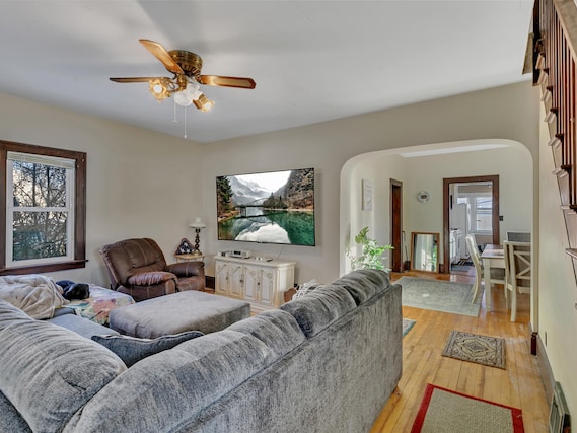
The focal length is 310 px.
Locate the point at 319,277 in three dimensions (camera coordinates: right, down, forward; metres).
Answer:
(0.43, 0.84, 4.25)

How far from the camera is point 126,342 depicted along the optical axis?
1103 mm

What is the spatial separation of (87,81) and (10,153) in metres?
1.31

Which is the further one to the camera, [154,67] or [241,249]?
[241,249]

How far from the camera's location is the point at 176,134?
491 centimetres

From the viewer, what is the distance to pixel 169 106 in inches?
142

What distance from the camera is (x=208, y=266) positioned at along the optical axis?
5415 mm

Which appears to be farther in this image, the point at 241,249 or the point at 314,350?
the point at 241,249

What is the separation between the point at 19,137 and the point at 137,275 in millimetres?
1960

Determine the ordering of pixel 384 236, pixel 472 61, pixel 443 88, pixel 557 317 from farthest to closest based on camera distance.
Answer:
pixel 384 236
pixel 443 88
pixel 472 61
pixel 557 317

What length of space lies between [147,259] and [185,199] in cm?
140

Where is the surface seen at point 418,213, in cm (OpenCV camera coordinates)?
(286, -7, 683)

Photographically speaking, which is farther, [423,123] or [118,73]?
[423,123]

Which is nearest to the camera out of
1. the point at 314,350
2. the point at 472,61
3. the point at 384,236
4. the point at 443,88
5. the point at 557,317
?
the point at 314,350

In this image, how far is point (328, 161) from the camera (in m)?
4.13

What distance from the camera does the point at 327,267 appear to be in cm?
419

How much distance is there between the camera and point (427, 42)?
2.27 meters

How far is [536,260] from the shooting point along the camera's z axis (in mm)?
2889

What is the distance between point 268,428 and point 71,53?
9.49ft

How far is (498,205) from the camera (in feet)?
19.7

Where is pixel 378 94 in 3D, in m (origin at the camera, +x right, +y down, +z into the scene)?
(0.94, -1.27, 3.23)

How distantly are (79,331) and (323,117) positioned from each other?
3358mm

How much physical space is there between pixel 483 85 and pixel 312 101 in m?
1.67
